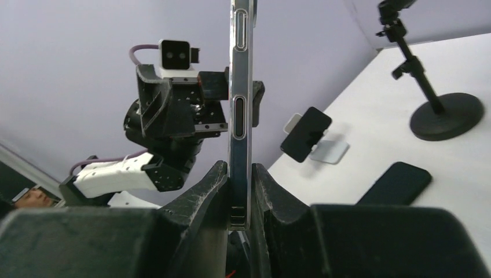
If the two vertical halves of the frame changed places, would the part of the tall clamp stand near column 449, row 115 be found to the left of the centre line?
yes
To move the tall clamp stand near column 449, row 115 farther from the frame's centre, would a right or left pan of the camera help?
left
